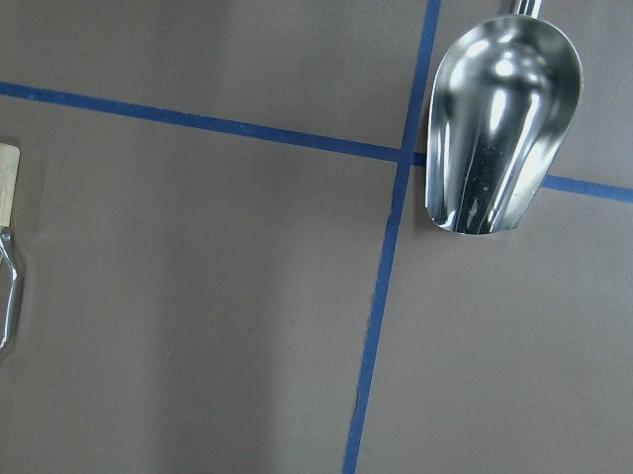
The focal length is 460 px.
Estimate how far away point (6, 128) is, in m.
0.35
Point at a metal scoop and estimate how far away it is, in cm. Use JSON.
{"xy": [500, 119], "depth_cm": 31.1}
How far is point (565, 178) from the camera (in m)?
0.35
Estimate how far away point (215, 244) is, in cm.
34.9
